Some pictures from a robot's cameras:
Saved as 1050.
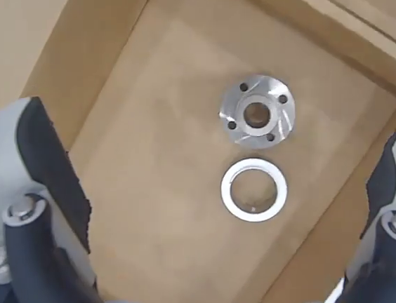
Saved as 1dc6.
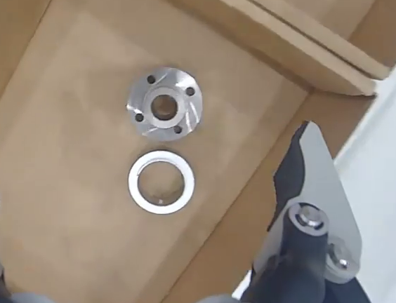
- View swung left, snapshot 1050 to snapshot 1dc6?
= no
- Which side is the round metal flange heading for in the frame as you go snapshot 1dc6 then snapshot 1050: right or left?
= right
